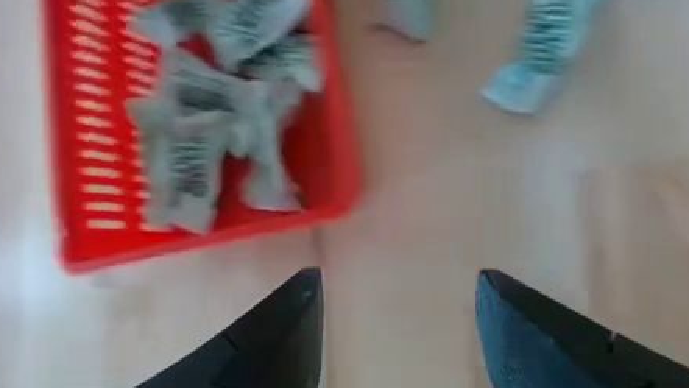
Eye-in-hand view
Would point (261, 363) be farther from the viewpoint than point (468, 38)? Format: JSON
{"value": false}
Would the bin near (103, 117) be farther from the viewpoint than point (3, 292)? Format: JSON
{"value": false}
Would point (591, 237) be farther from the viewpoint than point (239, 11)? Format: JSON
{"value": false}
